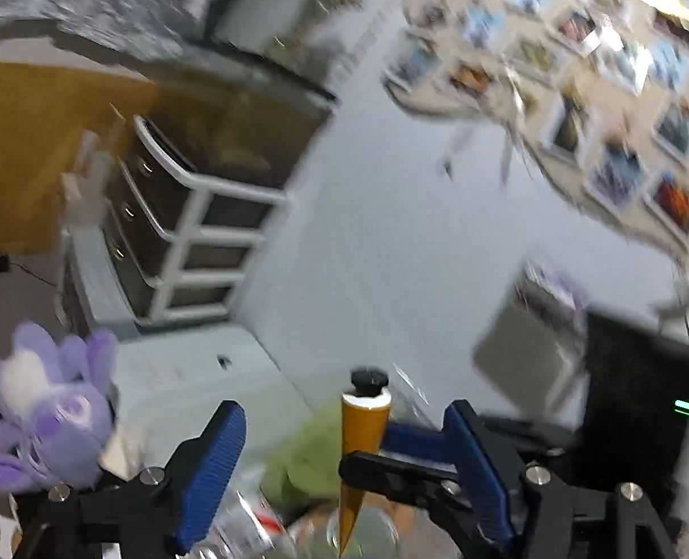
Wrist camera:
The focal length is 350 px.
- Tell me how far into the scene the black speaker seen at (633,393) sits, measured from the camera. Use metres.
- 0.104 m.
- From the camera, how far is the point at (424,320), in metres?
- 0.488 m.
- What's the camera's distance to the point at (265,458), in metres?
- 0.472 m.
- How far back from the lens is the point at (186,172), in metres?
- 0.451 m.
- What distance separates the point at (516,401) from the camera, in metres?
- 0.408 m.
